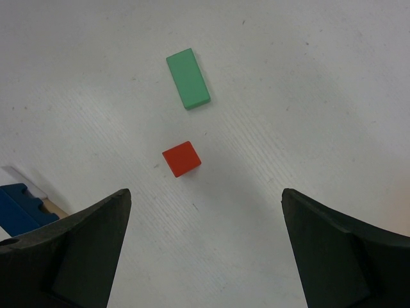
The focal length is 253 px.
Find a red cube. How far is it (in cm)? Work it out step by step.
Location: (181, 158)
Edges: (175, 146), (189, 170)
Size in the image = sqrt((189 - 175)^2 + (170 - 146)^2) = 28 px
Real size ≈ 2.9 cm
Distance from the camera = focal length * real size / size in the image = 253 * 2.9 / 28 = 26.2 cm
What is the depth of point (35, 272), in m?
0.066
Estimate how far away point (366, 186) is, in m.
0.264
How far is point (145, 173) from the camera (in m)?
0.280
